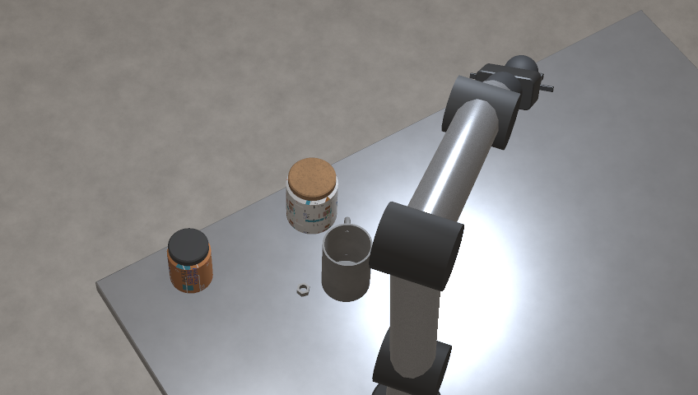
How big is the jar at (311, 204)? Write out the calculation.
True size ≈ 13.1 cm
Edge pixels: (311, 158), (311, 234)
Apparent size = 234 - 158 = 76 px
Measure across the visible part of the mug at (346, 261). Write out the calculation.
True size ≈ 13.8 cm
Edge pixels: (344, 301), (349, 217)
Apparent size = sqrt((349 - 344)^2 + (301 - 217)^2) = 84 px
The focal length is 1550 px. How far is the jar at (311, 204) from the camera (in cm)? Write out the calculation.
Distance from the camera = focal length * true size / apparent size = 1550 * 13.1 / 76 = 267.2 cm
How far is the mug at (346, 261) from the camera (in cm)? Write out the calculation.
Distance from the camera = focal length * true size / apparent size = 1550 * 13.8 / 84 = 254.6 cm
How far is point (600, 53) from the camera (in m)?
2.842
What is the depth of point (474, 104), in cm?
220.4
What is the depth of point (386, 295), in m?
2.541
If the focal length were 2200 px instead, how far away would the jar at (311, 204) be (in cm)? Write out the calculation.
Distance from the camera = focal length * true size / apparent size = 2200 * 13.1 / 76 = 379.2 cm
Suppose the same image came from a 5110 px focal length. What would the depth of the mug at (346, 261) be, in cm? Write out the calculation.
Distance from the camera = focal length * true size / apparent size = 5110 * 13.8 / 84 = 839.5 cm
